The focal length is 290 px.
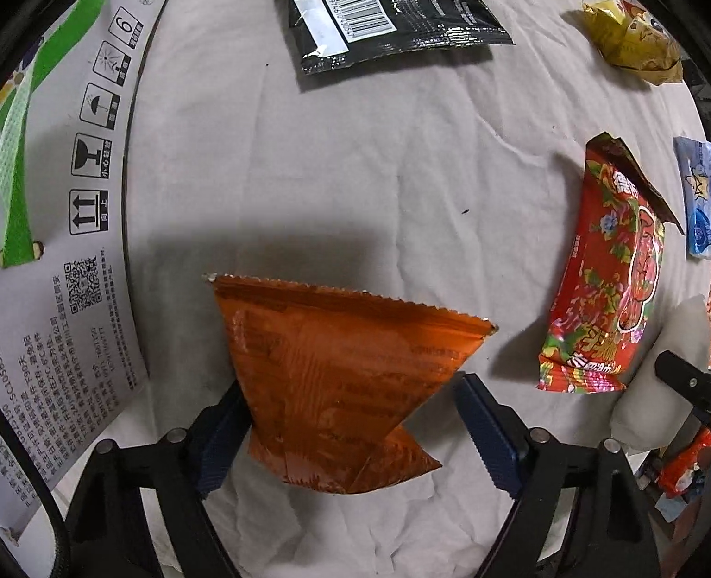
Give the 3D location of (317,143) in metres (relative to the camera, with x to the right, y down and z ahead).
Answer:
(-0.022, -0.087, 0.154)

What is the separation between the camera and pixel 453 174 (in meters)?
0.162

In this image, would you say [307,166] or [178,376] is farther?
[178,376]

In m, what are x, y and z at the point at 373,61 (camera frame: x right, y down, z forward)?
(0.011, -0.149, 0.142)

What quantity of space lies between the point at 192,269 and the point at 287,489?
0.199 metres

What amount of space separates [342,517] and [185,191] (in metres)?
0.310

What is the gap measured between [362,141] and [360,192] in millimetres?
32

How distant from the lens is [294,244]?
0.166 meters

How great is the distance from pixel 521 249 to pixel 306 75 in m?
0.186

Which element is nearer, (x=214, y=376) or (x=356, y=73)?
(x=356, y=73)

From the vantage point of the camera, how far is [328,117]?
0.150 metres

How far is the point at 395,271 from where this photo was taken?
17.3 centimetres

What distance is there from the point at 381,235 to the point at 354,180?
0.121 feet

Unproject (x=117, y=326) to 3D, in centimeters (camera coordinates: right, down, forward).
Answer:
(-16.2, 2.4, 14.2)

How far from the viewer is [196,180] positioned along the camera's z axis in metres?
0.153

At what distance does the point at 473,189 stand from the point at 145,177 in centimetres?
22.4

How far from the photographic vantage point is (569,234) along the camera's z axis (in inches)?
6.80

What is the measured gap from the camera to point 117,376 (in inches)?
5.31

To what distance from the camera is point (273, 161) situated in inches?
6.08

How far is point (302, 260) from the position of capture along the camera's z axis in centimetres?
16.8

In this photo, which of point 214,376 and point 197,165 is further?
point 214,376
